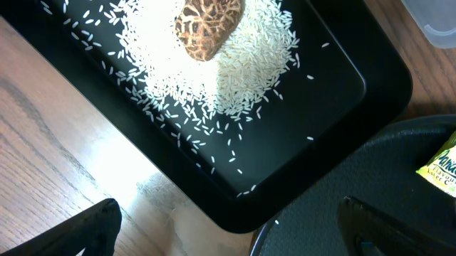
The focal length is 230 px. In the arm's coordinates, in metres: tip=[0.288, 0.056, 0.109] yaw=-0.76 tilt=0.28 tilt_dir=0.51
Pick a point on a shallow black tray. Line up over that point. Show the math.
Shallow black tray: at (336, 107)
Going straight down, the gripper lands at: (217, 140)
Offset right in the picture ≈ 0.109 m
Offset up in the picture ≈ 0.030 m
Picture right, in the arm's axes = (cos(yaw), sin(yaw)) = (cos(-0.76), sin(-0.76)) = (0.725, -0.689)
Picture up, in the arm's axes = (-sin(yaw), cos(yaw)) = (0.689, 0.725)
Move = offset right × picture right + offset up × picture up = 0.109 × (0.725, -0.689) + 0.030 × (0.689, 0.725) = (0.100, -0.053) m
New position = tip + move = (0.288, 0.056) + (0.100, -0.053) = (0.388, 0.003) m
Length of the move = √(0.100² + (-0.053)²) = 0.113 m
Lined up to begin with (within 0.02 m)? 0.113 ≥ 0.02, so no
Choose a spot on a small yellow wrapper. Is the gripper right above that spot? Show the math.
Small yellow wrapper: at (437, 171)
Going straight down, the gripper lands at: (217, 140)
Offset right in the picture ≈ 0.208 m
Offset up in the picture ≈ -0.029 m
Picture right, in the arm's axes = (cos(yaw), sin(yaw)) = (cos(-0.76), sin(-0.76)) = (0.725, -0.689)
Picture up, in the arm's axes = (-sin(yaw), cos(yaw)) = (0.689, 0.725)
Move = offset right × picture right + offset up × picture up = 0.208 × (0.725, -0.689) + (-0.029) × (0.689, 0.725) = (0.131, -0.164) m
New position = tip + move = (0.288, 0.056) + (0.131, -0.164) = (0.419, -0.108) m
Length of the move = √(0.131² + (-0.164)²) = 0.210 m
Lined up (within 0.02 m)? 0.210 ≥ 0.02, so no
